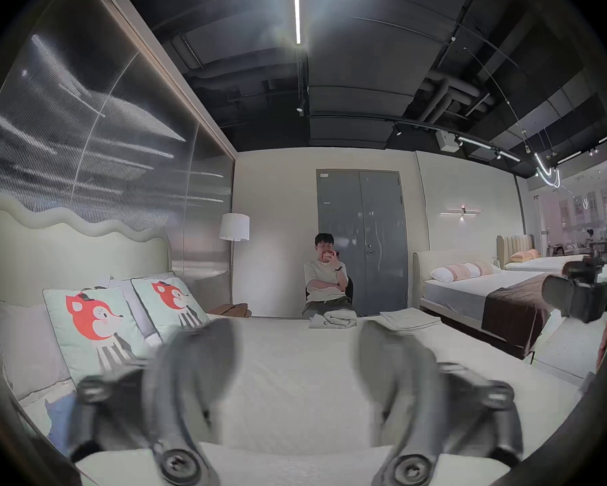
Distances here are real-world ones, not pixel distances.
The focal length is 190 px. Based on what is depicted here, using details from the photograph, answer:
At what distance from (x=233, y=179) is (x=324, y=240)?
205.0 cm

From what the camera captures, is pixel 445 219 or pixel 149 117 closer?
pixel 149 117

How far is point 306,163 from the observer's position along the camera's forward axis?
2982 millimetres

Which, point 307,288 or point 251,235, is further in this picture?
point 251,235

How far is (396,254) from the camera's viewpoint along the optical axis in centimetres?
284.3

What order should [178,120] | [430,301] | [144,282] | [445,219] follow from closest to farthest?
[144,282] < [178,120] < [430,301] < [445,219]

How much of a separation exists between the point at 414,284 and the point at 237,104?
14.535 feet

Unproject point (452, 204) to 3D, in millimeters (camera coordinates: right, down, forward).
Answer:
(2774, -701, 2835)

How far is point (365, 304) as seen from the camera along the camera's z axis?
9.200 feet

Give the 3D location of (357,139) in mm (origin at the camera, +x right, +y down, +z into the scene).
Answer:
(907, -1704, 2798)

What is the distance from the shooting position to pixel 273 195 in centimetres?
295.5

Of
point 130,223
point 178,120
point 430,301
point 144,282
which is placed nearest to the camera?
point 144,282

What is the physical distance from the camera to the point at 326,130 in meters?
2.579

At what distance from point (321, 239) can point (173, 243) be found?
1.448 metres

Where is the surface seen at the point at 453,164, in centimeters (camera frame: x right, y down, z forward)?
(303.8, -154.9, 288.4)

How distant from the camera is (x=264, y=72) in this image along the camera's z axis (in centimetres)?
200.1

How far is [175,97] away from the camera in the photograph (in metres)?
1.278

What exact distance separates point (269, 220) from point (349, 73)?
2288mm

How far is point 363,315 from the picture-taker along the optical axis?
109.91 inches

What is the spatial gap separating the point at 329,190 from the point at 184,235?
2.174 meters

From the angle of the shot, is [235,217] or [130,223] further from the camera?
[235,217]

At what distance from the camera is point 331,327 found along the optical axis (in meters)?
1.069

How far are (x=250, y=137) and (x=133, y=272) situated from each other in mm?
3035
